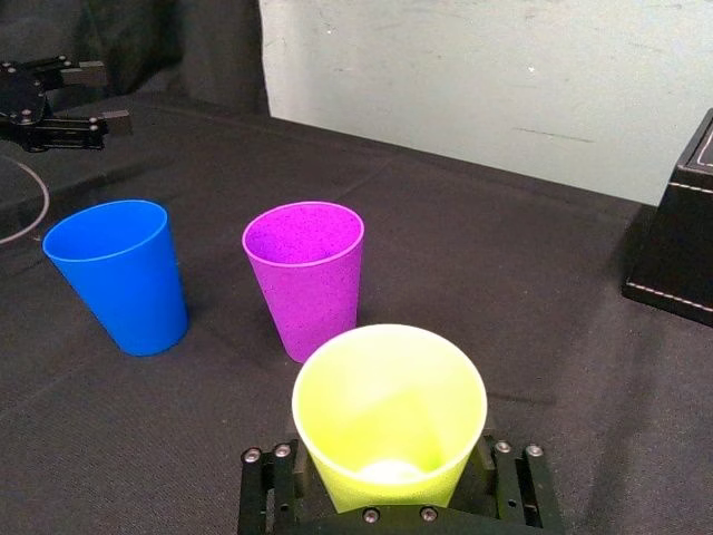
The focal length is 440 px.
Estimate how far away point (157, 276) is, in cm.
24.5
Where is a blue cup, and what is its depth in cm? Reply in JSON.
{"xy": [118, 275], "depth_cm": 22.7}
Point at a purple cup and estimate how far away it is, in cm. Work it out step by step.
Pixel: (303, 278)
Edges: (263, 295), (361, 255)
Apparent size = sqrt((361 - 263)**2 + (295 - 255)**2) = 106 px
Actual size ~ 5.5 cm
Depth = focal length * actual size / apparent size = 440 * 5.5 / 106 = 22.8 cm
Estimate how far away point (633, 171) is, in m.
0.624
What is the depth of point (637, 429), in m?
0.221
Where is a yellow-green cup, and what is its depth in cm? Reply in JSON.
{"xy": [389, 416], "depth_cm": 18.0}
